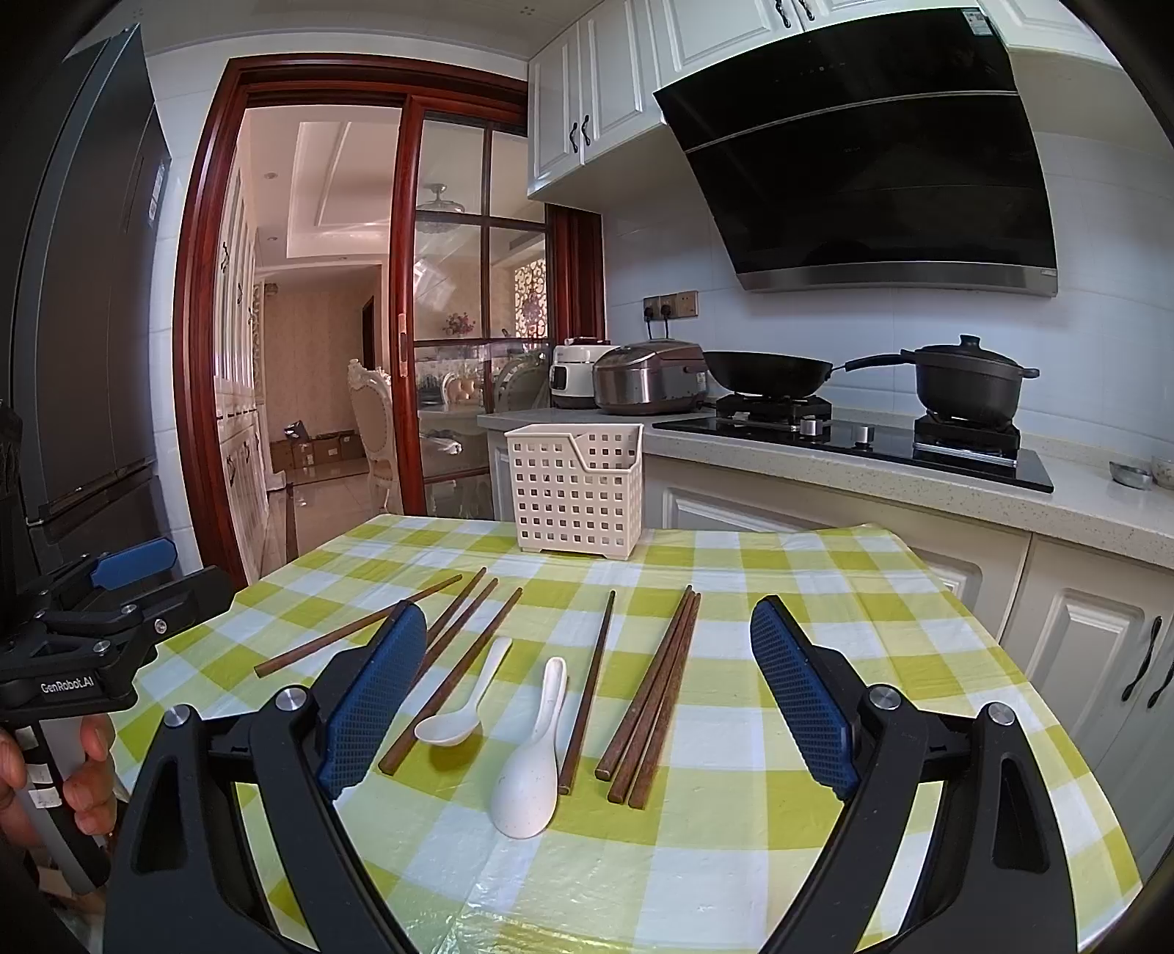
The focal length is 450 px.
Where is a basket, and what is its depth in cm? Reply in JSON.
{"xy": [574, 487], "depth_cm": 51.3}
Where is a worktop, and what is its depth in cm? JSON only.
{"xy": [734, 843], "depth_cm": 16.5}
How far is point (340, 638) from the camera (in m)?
0.35
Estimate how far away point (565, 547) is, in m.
0.54
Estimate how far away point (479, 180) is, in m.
1.49
